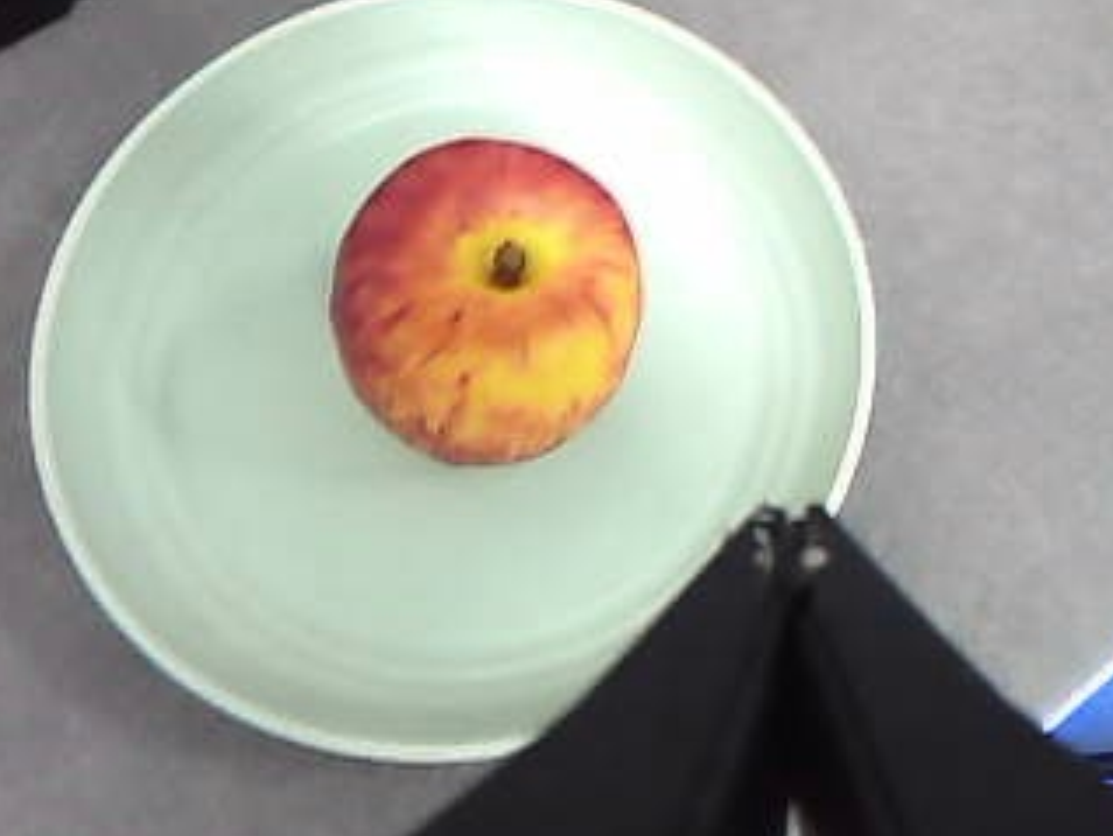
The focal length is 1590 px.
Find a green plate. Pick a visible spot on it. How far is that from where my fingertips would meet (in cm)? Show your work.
Where the fingertips would meet: pixel (788, 561), depth ~ 13.3 cm
Green plate: pixel (362, 596), depth ~ 37.4 cm
Ahead = object depth - fingertip depth = 37.4 - 13.3 = 24.1 cm
Right of the fingertips ~ -10.0 cm
Down from the fingertips ~ 5.7 cm
Total distance = sqrt(ahead**2 + right**2 + down**2) = sqrt(24.1**2 + (-10.0)**2 + 5.7**2) = 26.7 cm
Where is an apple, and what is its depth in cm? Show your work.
Pixel: (488, 264)
Edges: (374, 412), (599, 187)
Size in the image = sqrt((599 - 374)**2 + (412 - 187)**2) = 318 px
Physical size ~ 7.0 cm
Distance from the camera = focal length * physical size / size in the image = 1590 * 7.0 / 318 = 35.0 cm
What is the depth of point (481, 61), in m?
0.430
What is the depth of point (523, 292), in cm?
34.7
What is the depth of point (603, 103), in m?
0.429
